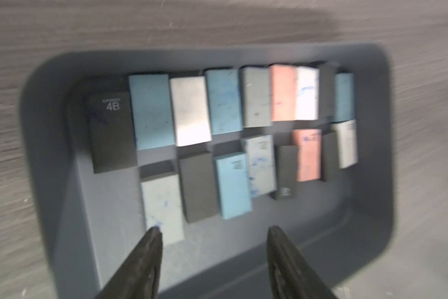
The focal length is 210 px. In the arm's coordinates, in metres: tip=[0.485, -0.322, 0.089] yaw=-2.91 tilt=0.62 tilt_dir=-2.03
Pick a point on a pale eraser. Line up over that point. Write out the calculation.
Pale eraser: at (163, 204)
Where the gripper would land: (177, 198)
Offset right in the picture ≈ -0.010 m
Offset up in the picture ≈ -0.002 m
Picture right, in the arm's axes = (cos(yaw), sin(yaw)) = (cos(-2.91), sin(-2.91)) = (-0.973, -0.230)
Picture up, in the arm's axes = (-sin(yaw), cos(yaw)) = (0.230, -0.973)
Move = offset right × picture right + offset up × picture up = -0.010 × (-0.973, -0.230) + (-0.002) × (0.230, -0.973) = (0.009, 0.004) m
Goal = tip + move = (0.485, -0.322) + (0.009, 0.004) = (0.494, -0.318) m
Length of the move = √(0.009² + 0.004²) = 0.010 m
Lined up before moving (within 0.02 m)? 0.010 < 0.02, so yes
